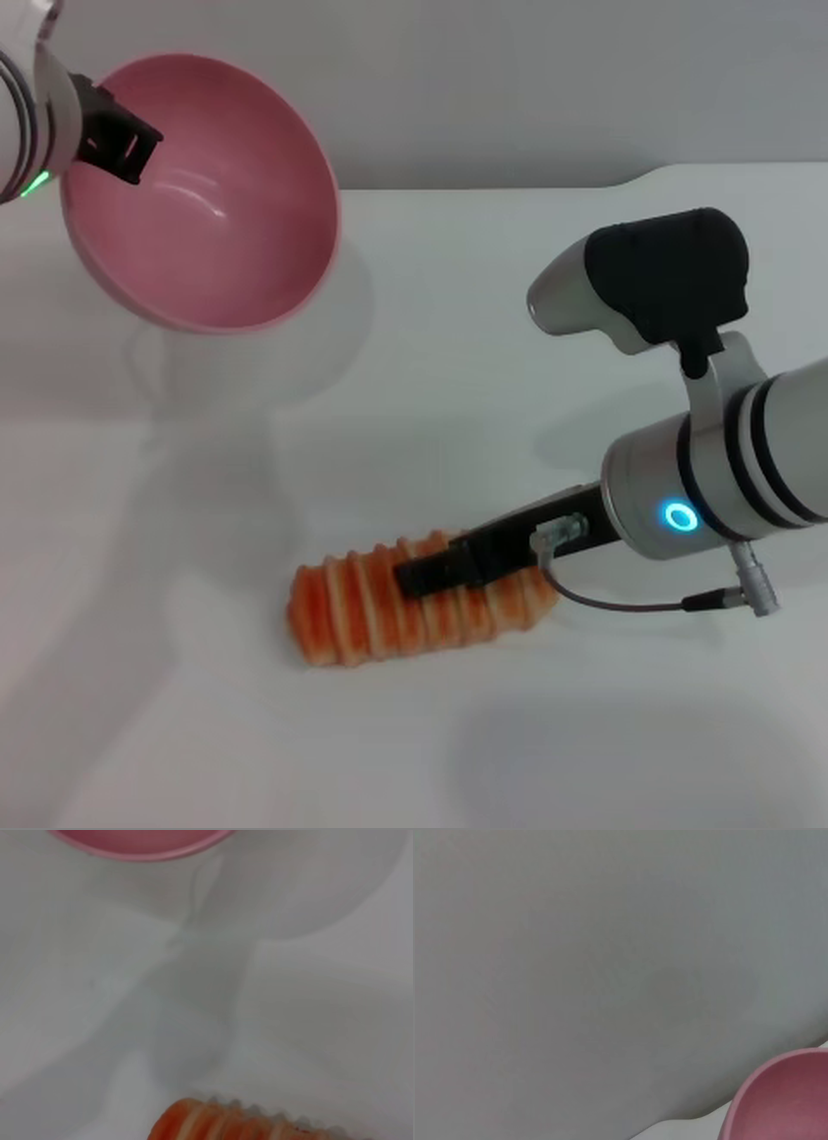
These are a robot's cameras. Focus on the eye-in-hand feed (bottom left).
camera range to the spot at (376, 912): 9.5 inches
more remote of the spot at (118, 940) and the spot at (265, 1028): The spot at (118, 940)
dist the spot at (67, 975) to the spot at (265, 1028): 7.0 inches
the spot at (260, 1080) compared to the spot at (306, 852), nearer: The spot at (260, 1080)
